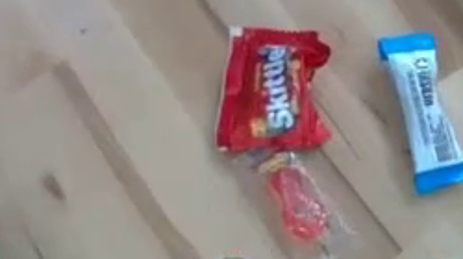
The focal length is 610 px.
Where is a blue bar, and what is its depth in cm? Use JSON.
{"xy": [423, 137], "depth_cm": 34.1}
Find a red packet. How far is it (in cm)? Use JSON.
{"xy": [269, 89], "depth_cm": 34.8}
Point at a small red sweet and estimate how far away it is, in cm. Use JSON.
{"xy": [300, 206], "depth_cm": 34.8}
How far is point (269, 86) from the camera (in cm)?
34.9
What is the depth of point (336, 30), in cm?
37.3
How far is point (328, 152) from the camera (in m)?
0.357
